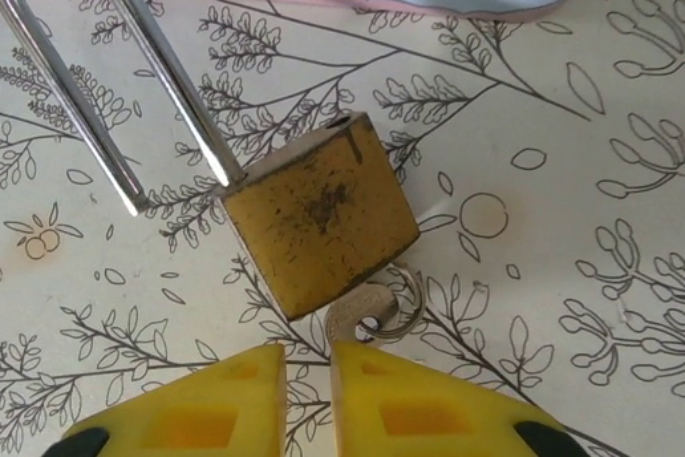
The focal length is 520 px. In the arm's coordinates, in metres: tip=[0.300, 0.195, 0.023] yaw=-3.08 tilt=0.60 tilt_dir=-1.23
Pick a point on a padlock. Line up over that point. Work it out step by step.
Padlock: at (320, 215)
Spot straight below the gripper: (318, 357)
Offset right in the image ~ 0.005 m
Offset up in the image ~ 0.027 m
Image right, in the arm's axes = (cos(yaw), sin(yaw)) = (cos(-3.08), sin(-3.08)) = (-0.998, -0.062)
Image up, in the arm's axes = (-sin(yaw), cos(yaw)) = (0.062, -0.998)
Move = offset right * image right + offset up * image up = 0.005 * (-0.998, -0.062) + 0.027 * (0.062, -0.998) = (-0.003, -0.027) m
Target = tip + move = (0.300, 0.195) + (-0.003, -0.027) = (0.297, 0.168) m
Distance to move = sqrt((-0.003)**2 + (-0.027)**2) = 0.027 m
Lined up already (within 0.02 m)? 0.027 >= 0.02, so no
